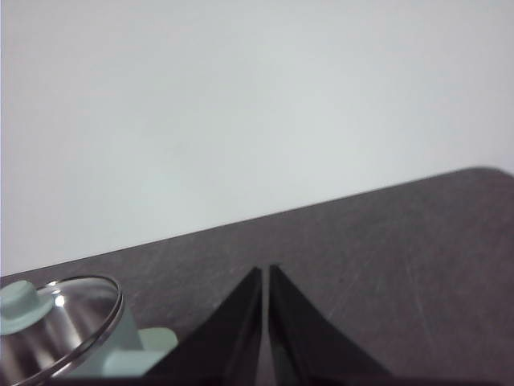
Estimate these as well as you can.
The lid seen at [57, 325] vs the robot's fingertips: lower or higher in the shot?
lower
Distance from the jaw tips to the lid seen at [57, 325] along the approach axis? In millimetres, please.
187 mm
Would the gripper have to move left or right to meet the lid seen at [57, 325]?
left
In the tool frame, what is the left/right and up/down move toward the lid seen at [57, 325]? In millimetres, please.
left by 206 mm; down by 183 mm
